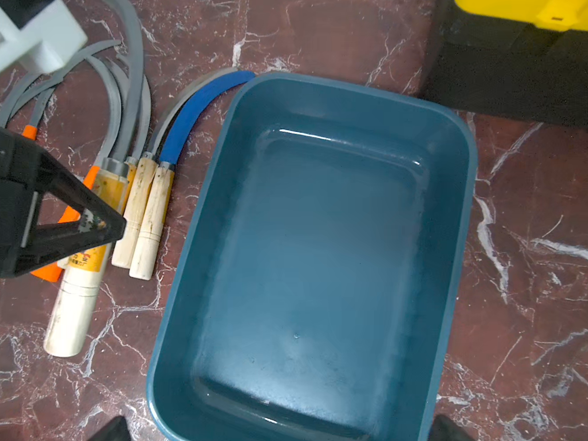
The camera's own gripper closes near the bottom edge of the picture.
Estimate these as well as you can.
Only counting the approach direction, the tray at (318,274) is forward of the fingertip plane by 24 centimeters.
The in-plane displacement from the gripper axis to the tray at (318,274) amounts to 5 centimeters to the right and 8 centimeters down.
